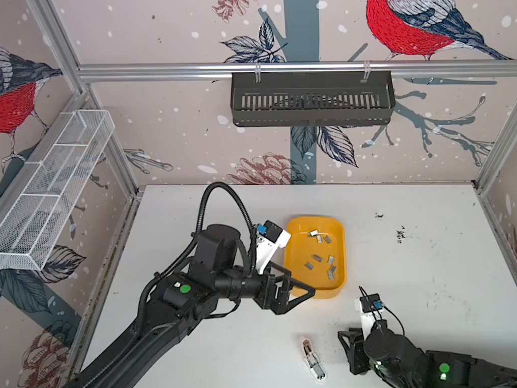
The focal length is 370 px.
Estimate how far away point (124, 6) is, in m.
0.853
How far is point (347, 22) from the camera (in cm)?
88.8
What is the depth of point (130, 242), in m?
1.113
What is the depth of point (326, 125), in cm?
111.1
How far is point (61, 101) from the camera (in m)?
0.939
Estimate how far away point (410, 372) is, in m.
0.577
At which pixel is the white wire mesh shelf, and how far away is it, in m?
(21, 239), 0.710 m
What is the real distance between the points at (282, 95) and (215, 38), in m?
0.212
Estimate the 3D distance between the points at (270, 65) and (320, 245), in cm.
51.5
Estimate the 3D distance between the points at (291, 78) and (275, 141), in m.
0.237
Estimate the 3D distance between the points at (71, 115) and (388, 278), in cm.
91.8
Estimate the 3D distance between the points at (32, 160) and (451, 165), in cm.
117.5
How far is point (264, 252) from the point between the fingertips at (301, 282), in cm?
11.4
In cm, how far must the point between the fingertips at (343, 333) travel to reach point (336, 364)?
11.6
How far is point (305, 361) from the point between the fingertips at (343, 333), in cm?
12.6
